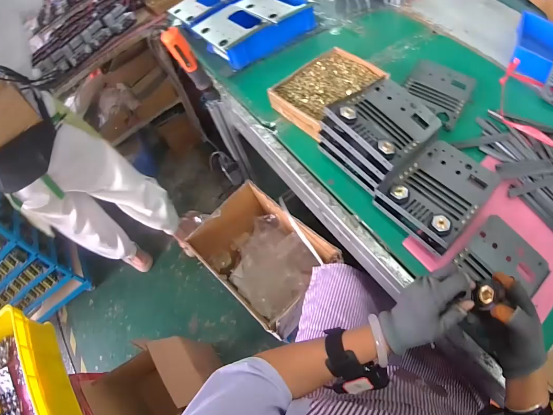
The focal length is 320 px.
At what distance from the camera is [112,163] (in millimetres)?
1035

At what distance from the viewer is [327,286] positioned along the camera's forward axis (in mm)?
610

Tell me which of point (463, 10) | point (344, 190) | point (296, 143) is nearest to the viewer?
point (344, 190)

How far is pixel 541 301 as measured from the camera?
38.0cm

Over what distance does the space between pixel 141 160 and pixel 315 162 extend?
4.308ft

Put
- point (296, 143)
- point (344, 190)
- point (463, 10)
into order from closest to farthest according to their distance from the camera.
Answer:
point (344, 190)
point (296, 143)
point (463, 10)

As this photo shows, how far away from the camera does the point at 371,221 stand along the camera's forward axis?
0.53m

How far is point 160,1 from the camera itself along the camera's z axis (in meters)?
1.14

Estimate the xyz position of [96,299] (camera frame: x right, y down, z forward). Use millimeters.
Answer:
(-915, 470, 1385)

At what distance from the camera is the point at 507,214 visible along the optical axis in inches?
17.90

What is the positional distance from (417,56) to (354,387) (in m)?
0.75

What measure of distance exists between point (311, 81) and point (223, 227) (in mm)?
514

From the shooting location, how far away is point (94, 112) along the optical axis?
1.33 metres

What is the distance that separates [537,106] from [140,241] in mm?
1574

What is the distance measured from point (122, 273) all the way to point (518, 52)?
1791 millimetres

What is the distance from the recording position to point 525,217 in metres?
0.45

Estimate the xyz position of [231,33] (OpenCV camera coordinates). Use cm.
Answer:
(-13.1, -45.3, 75.3)

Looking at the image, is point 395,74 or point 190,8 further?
point 190,8

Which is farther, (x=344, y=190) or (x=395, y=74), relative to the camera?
(x=395, y=74)

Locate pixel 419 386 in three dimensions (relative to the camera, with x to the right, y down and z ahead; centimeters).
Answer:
(20.8, 28.2, 40.4)

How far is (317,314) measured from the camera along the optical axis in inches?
22.96

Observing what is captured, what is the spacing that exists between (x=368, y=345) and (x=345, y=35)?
955mm
